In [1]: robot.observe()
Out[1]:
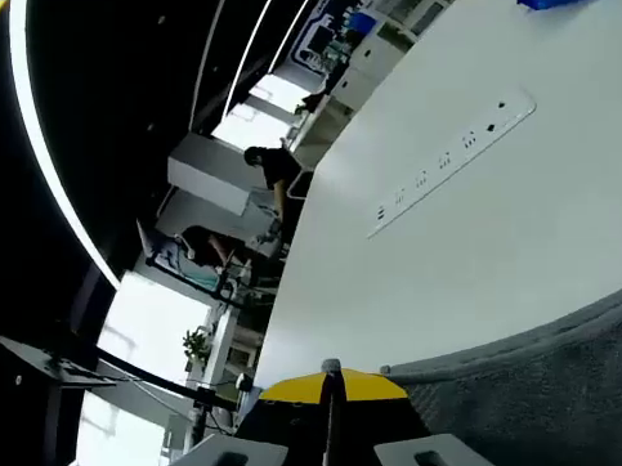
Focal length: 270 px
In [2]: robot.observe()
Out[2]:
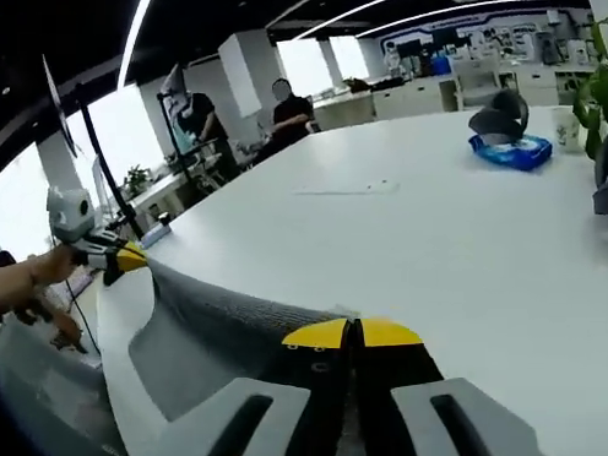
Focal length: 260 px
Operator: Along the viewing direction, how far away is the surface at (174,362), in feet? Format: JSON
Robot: {"answer_ft": 0.9}
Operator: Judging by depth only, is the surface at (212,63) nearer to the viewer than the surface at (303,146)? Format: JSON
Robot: {"answer": false}
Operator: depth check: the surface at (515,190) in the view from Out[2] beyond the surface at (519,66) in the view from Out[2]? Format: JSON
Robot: {"answer": false}
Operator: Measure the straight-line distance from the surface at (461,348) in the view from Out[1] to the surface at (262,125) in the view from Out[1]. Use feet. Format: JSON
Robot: {"answer_ft": 19.9}
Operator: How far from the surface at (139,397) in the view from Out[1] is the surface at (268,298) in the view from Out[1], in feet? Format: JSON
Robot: {"answer_ft": 10.4}
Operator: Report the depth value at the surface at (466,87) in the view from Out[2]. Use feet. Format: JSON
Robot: {"answer_ft": 6.1}
